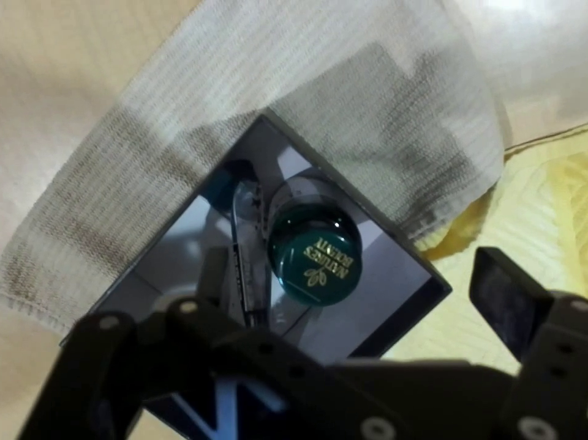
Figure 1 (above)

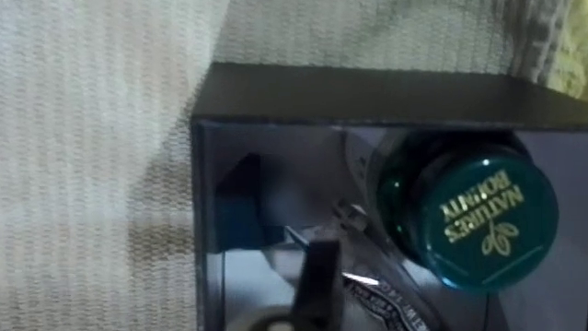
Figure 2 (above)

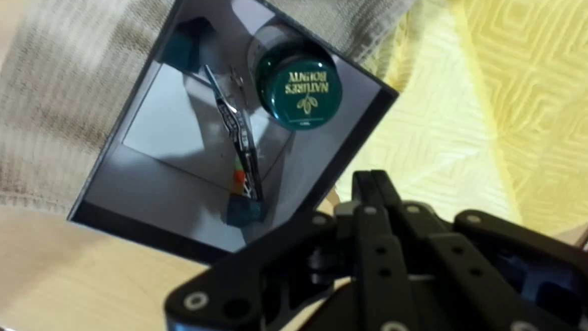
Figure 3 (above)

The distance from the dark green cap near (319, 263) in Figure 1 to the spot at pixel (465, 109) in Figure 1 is 15.1 centimeters.
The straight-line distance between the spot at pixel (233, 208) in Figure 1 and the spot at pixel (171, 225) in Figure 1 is 6.4 centimeters.
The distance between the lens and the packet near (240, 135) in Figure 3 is 24.6 centimeters.
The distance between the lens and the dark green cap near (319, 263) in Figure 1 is 20.8 centimeters.
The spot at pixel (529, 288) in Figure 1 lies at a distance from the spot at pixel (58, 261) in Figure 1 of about 30.9 centimeters.
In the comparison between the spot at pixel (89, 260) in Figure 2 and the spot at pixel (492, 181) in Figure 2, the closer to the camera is the spot at pixel (492, 181) in Figure 2.
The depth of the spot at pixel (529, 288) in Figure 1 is 13.2 centimeters.
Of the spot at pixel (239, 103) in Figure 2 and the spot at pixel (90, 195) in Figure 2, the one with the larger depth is the spot at pixel (90, 195) in Figure 2.
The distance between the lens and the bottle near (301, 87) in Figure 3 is 18.7 centimeters.
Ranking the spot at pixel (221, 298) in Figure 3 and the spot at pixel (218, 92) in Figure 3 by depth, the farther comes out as the spot at pixel (218, 92) in Figure 3.
